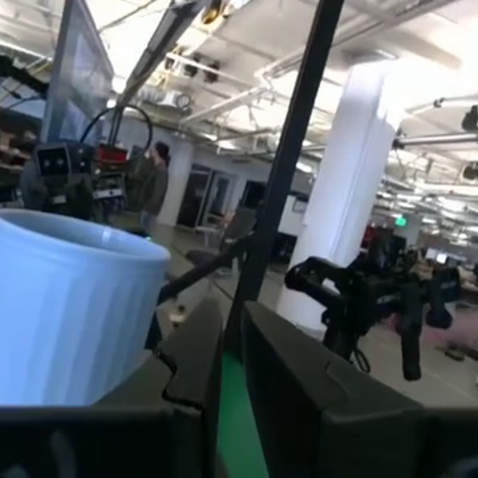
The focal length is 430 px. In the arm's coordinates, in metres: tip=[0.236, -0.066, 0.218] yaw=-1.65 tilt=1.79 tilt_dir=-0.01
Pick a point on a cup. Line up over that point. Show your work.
Cup: pixel (73, 272)
Spot straight below the gripper: below the image
Gap right in the image ≈ -0.060 m
Gap up in the image ≈ 0.079 m
Image right, in the arm's axes = (cos(yaw), sin(yaw)) = (cos(-1.65), sin(-1.65)) = (-0.079, -0.997)
Image up, in the arm's axes = (-sin(yaw), cos(yaw)) = (0.997, -0.079)
Move = gap right × image right + gap up × image up = -0.060 × (-0.079, -0.997) + 0.079 × (0.997, -0.079) = (0.084, 0.054) m
New position = tip + move = (0.236, -0.066) + (0.084, 0.054) = (0.320, -0.012) m
Distance to move = √(0.084² + 0.054²) = 0.100 m
Already lined up (within 0.02 m)? 0.100 ≥ 0.02, so no
